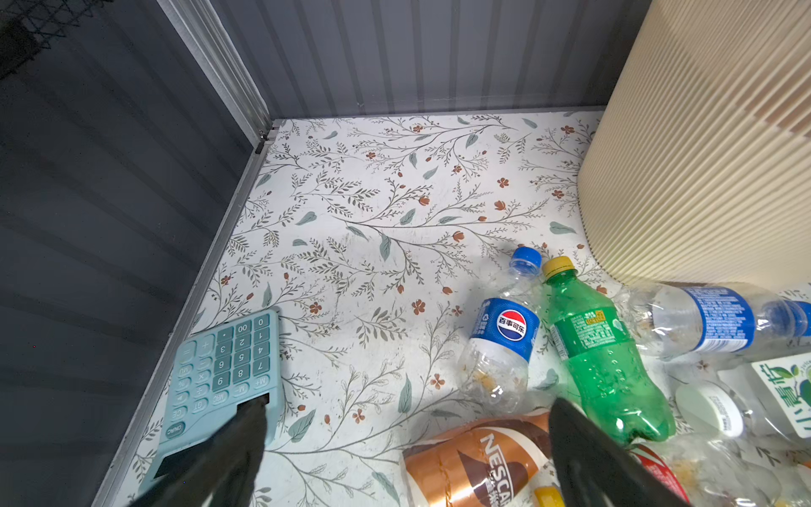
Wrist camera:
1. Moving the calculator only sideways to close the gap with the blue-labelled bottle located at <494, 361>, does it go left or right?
right
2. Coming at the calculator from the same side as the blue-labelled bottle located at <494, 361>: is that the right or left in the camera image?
right
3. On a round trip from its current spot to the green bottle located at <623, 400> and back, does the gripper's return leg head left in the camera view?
yes
